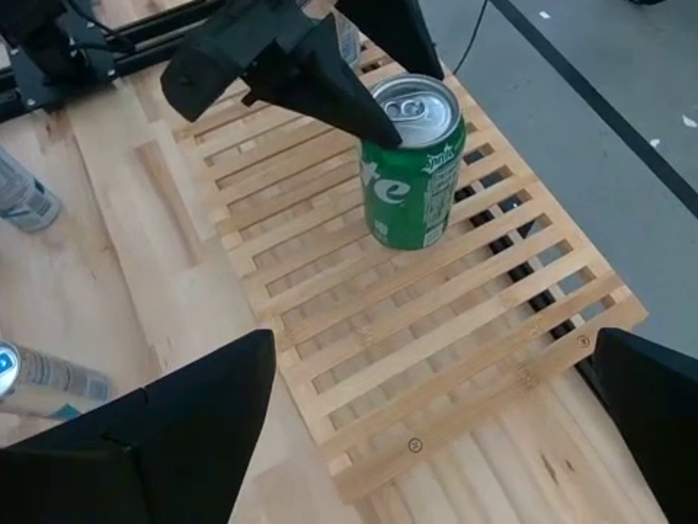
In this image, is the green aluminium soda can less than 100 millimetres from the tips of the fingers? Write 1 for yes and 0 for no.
0
